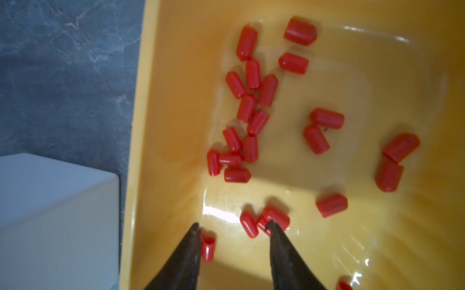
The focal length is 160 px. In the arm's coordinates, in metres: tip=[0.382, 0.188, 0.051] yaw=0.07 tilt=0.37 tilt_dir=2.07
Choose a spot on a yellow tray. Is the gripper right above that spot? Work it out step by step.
Yellow tray: pixel (141, 125)
Going straight down, the gripper lands at: (241, 203)
Gap right in the picture ≈ -0.034 m
Gap up in the picture ≈ 0.061 m
Picture right, in the arm's axes = (cos(yaw), sin(yaw)) = (cos(0.07), sin(0.07)) = (0.998, 0.070)
Picture up, in the arm's axes = (-sin(yaw), cos(yaw)) = (-0.070, 0.998)
Move = gap right · picture right + gap up · picture up = -0.034 · (0.998, 0.070) + 0.061 · (-0.070, 0.998) = (-0.038, 0.058) m
Goal = tip + move = (0.382, 0.188) + (-0.038, 0.058) = (0.344, 0.246) m
Distance to move = √((-0.038)² + 0.058²) = 0.069 m
Lined up (within 0.02 m)? 0.069 ≥ 0.02, so no
